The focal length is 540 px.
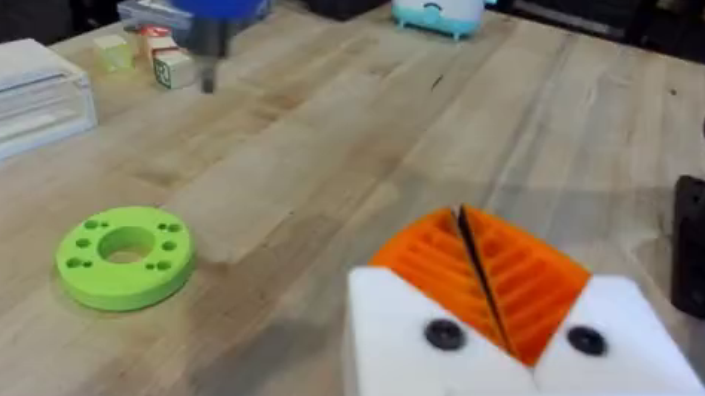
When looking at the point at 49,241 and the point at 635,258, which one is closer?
the point at 49,241

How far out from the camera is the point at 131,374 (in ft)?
1.012

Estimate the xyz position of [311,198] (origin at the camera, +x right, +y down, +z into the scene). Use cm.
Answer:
(-3.5, 0.1, 46.1)

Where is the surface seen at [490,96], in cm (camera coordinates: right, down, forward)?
(16.6, -12.3, 66.5)

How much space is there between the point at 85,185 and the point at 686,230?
0.499 m

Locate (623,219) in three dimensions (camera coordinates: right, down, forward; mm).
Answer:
(240, 19, 492)

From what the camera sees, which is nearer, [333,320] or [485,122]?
[333,320]

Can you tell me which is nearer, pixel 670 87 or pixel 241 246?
pixel 241 246

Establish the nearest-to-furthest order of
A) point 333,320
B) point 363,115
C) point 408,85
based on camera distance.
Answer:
point 333,320 < point 363,115 < point 408,85

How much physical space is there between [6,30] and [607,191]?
3113 mm

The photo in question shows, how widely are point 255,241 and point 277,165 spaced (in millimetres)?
106

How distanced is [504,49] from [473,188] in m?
0.373

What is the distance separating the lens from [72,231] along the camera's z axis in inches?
14.43

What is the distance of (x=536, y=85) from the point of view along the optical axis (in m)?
0.706

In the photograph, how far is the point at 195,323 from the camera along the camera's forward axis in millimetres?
343

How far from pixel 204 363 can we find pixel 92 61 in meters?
0.447

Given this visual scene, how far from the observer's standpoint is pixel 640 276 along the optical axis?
0.434 metres

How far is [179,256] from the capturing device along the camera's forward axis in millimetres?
361

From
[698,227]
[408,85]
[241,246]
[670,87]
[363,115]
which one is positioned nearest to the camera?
[241,246]

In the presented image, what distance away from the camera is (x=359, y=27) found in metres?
0.803

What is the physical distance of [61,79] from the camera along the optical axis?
48.4 cm

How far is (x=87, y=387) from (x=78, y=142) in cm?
26.6

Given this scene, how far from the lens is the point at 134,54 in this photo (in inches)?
25.36
